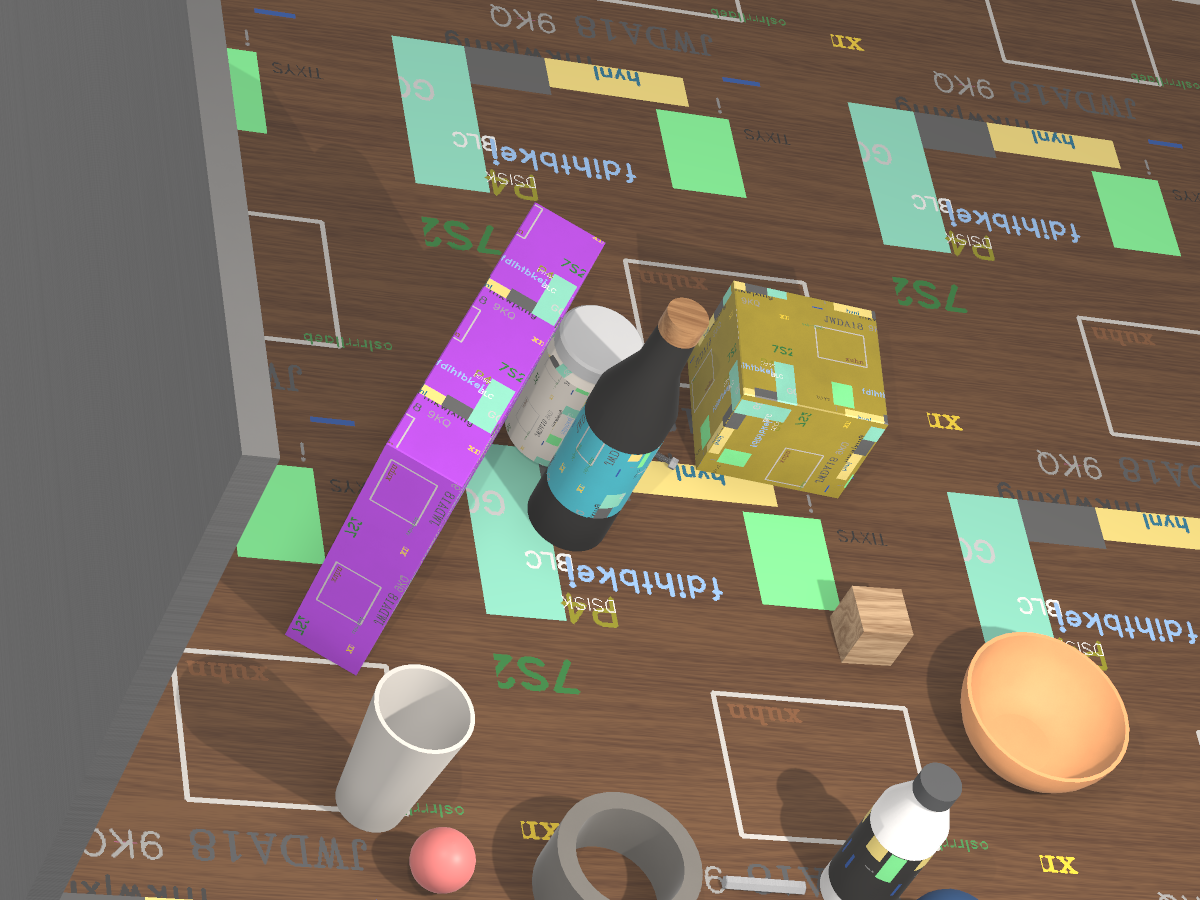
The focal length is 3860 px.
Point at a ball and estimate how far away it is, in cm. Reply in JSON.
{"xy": [442, 860], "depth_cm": 246.6}
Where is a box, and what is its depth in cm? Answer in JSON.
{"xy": [786, 390], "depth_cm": 275.8}
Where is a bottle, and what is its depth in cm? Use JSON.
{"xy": [894, 838], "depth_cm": 253.5}
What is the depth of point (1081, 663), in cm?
276.5
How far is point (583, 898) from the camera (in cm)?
247.6
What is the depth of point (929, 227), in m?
3.059
